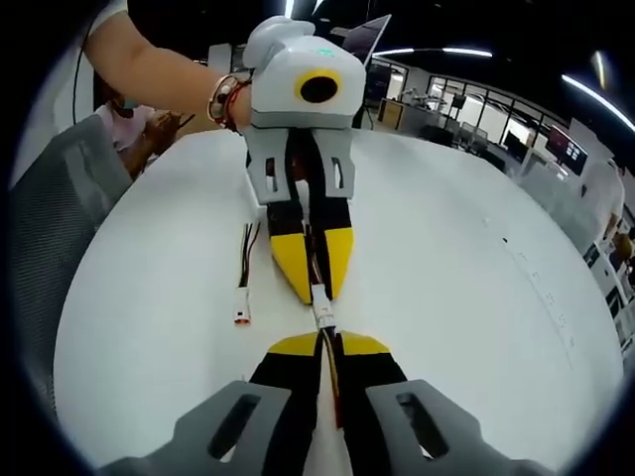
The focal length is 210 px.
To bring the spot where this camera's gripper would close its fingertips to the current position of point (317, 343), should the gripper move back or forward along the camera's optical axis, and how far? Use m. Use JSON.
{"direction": "back", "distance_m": 0.026}

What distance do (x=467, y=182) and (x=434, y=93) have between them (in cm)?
621.2

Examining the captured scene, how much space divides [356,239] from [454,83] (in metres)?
6.60

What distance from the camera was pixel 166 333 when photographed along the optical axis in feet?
0.34

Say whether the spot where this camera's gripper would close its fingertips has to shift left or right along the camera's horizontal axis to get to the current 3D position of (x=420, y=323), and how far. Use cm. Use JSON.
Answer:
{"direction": "right", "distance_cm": 6.0}

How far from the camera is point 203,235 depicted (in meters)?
0.18

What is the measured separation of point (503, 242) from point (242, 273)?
349mm

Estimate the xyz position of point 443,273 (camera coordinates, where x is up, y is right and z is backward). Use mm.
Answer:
(-31, 113, -178)

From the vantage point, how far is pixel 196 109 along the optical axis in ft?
0.54

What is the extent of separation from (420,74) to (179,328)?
22.066 feet

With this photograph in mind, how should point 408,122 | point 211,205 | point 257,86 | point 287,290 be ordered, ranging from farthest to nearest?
point 408,122
point 211,205
point 287,290
point 257,86

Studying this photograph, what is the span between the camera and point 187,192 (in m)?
0.23

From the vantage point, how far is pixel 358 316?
13.9 cm

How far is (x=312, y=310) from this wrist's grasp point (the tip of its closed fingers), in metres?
0.02

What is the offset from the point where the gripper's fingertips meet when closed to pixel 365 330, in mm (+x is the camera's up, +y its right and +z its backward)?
(-5, 16, -4)

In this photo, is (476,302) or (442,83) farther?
(442,83)

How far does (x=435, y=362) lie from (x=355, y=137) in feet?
1.67

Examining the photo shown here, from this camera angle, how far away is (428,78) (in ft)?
13.18

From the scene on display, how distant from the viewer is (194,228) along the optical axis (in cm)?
18.2

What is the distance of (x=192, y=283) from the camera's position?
13.9 centimetres

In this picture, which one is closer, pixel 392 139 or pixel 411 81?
pixel 392 139

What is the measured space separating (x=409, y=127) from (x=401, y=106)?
51.8 centimetres

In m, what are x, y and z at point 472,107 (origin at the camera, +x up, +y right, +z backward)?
(3.512, 3.870, -3.628)

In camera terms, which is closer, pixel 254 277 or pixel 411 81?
pixel 254 277

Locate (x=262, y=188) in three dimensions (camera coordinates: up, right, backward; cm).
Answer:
(3.4, -4.1, -13.0)

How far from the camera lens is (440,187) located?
0.33m

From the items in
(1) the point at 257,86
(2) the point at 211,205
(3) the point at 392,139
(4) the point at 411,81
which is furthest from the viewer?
(4) the point at 411,81
